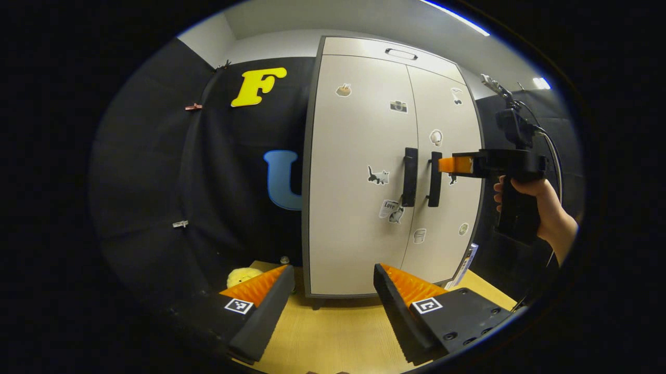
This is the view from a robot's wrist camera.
distance from camera to the spot at (304, 74), in cm?
=> About 68.9 centimetres
How far from the camera would you say the spot at (438, 187) is, in cm?
=> About 33.3 centimetres
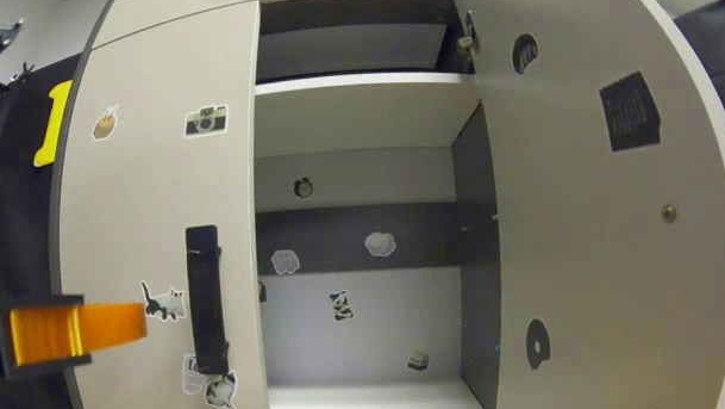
distance from camera to the spot at (643, 175), in cm?
=> About 14.3 centimetres
How far from the camera would you say the spot at (451, 282) is, in cm?
=> About 61.9 centimetres
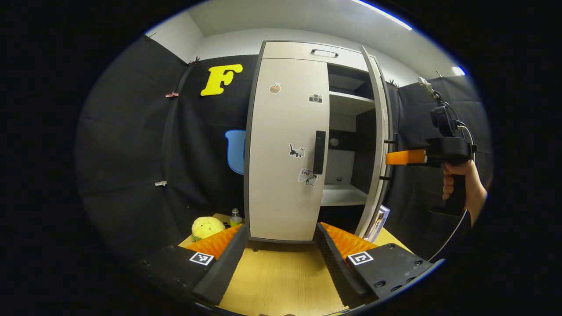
distance from camera to the small bottle seen at (236, 216), in cm?
=> About 61.1 centimetres
How far from the camera would you say the yellow plush toy seen at (206, 227) is, in cm?
=> About 54.9 centimetres
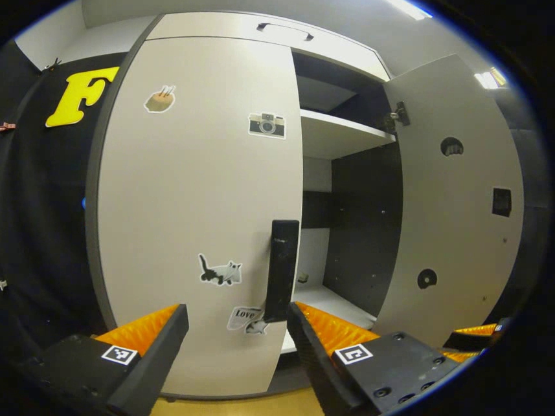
distance from camera to the sticker seen at (246, 317), in cm?
=> About 24.5 centimetres
How far from the camera would you say the spot at (160, 77) is, in cm?
=> About 19.4 centimetres
